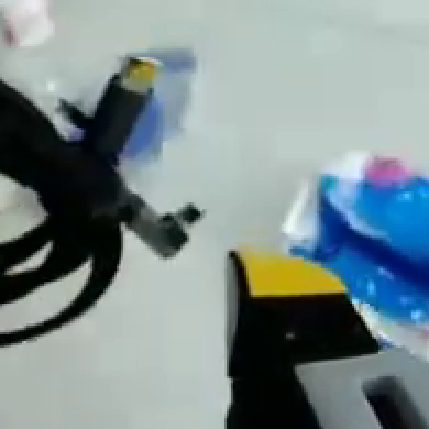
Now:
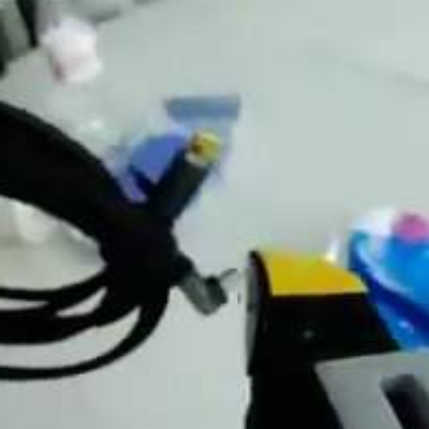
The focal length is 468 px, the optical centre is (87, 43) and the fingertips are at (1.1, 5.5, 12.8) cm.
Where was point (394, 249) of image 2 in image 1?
[367, 193]
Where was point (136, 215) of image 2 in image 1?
[74, 154]
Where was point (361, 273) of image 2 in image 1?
[332, 221]
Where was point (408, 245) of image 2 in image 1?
[380, 188]
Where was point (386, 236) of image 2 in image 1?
[357, 181]
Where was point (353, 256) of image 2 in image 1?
[323, 201]
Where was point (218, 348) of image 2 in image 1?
[183, 300]
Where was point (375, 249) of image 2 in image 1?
[346, 194]
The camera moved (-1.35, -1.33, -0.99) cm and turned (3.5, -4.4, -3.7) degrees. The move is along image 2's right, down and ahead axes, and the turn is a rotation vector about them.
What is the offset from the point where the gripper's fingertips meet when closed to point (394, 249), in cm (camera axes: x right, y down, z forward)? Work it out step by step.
Match in image 1: (367, 193)
Lens distortion: too large to triangulate
Estimated depth ≈ 22.2 cm
Right of the camera ≈ 19.0 cm
Down from the camera ≈ 12.8 cm
Offset = (right, down, depth) - fingertips = (19.0, 12.8, 22.2) - (1.1, 5.5, 12.8) = (17.9, 7.3, 9.4) cm
If I closed now, would that point be between the fingertips? no
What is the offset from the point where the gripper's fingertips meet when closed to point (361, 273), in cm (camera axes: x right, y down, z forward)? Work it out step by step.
Match in image 1: (332, 221)
Lens distortion: too large to triangulate
Estimated depth ≈ 21.0 cm
Right of the camera ≈ 15.7 cm
Down from the camera ≈ 13.2 cm
Offset = (right, down, depth) - fingertips = (15.7, 13.2, 21.0) - (1.1, 5.5, 12.8) = (14.6, 7.7, 8.2) cm
If I closed now, would that point be between the fingertips? no
